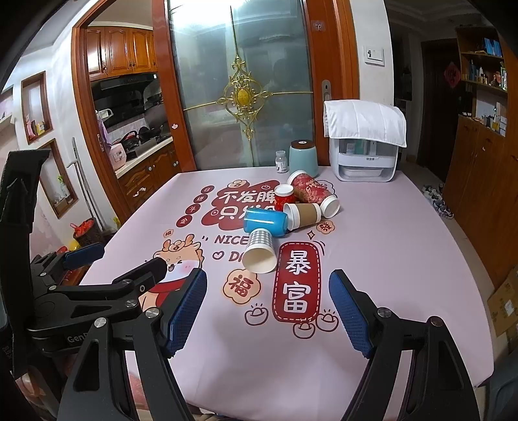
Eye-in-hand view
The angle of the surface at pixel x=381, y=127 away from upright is 25 degrees.
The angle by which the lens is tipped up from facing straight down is 55 degrees.
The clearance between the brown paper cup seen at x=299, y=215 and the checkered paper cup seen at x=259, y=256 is 7.2 centimetres.
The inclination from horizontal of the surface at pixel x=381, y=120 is 55 degrees.
